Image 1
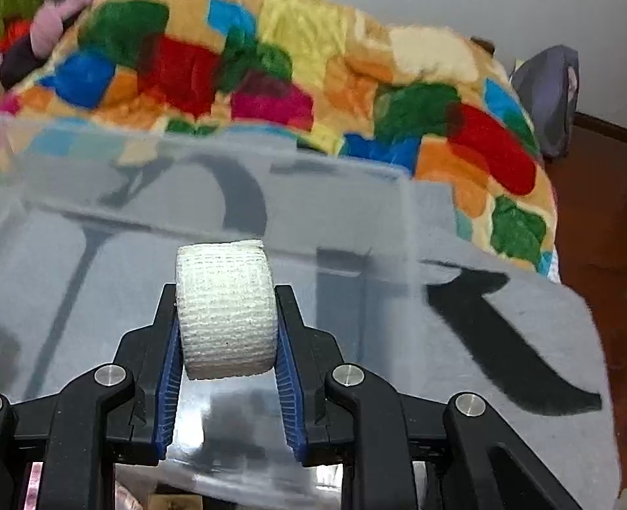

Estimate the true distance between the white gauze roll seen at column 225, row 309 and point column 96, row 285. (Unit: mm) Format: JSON {"result_mm": 154}
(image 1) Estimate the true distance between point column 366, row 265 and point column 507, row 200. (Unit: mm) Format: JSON {"result_mm": 369}
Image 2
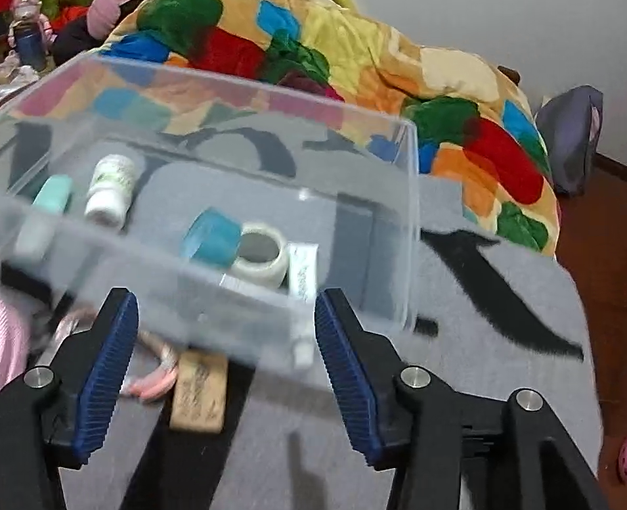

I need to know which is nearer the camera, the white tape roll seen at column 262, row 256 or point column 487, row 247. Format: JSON {"result": "white tape roll seen at column 262, row 256"}
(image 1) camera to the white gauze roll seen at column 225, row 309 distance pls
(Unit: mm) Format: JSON {"result_mm": 101}
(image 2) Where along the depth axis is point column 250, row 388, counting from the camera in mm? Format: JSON {"result_mm": 197}
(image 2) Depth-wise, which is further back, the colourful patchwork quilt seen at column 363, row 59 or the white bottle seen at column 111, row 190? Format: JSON {"result": "colourful patchwork quilt"}
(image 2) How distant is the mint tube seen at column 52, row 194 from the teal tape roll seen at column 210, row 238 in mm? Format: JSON {"result_mm": 125}
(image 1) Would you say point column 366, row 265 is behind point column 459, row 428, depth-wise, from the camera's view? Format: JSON {"result": true}
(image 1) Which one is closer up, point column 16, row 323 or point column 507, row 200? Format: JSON {"result": "point column 16, row 323"}
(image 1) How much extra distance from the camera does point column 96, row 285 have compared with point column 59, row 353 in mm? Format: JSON {"result_mm": 30}
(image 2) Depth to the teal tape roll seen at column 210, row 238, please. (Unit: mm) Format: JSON {"result_mm": 205}
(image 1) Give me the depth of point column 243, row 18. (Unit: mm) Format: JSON {"result_mm": 626}
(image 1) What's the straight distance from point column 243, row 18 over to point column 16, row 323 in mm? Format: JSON {"result_mm": 642}
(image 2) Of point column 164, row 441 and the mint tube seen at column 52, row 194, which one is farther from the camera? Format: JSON {"result": "mint tube seen at column 52, row 194"}
